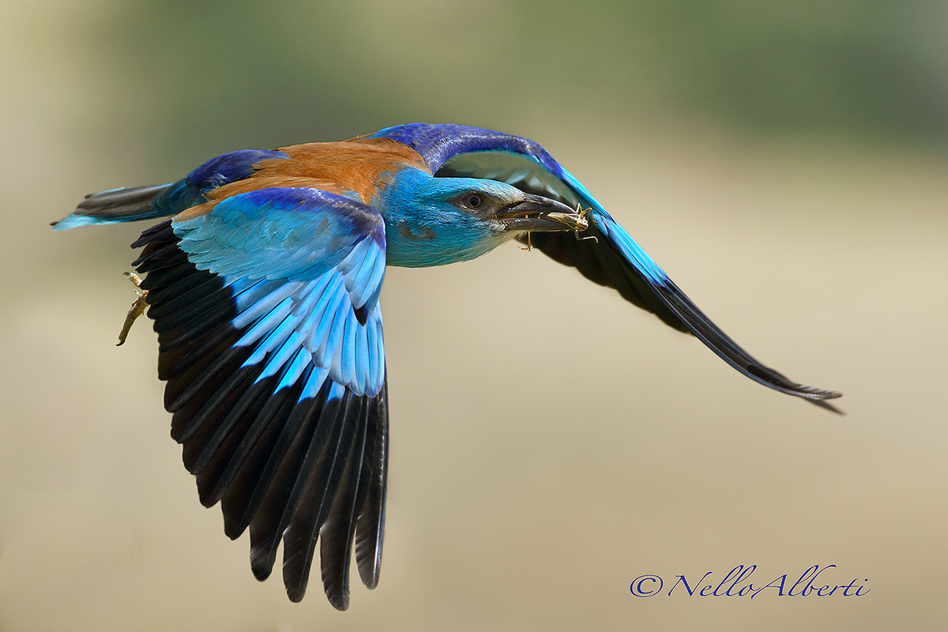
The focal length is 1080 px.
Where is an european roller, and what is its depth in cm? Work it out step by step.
Position in the image: (317, 312)
Opposite edges: (169, 397), (589, 198)
Size in pixels = √((589 - 169)² + (397 - 198)²) = 465 px
Actual size ≈ 21.0 cm
Distance from the camera = focal length × actual size / size in pixels = 1080 × 21.0 / 465 = 48.8 cm
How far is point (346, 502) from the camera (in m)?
0.454
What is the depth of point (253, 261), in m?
0.489
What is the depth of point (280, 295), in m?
0.480
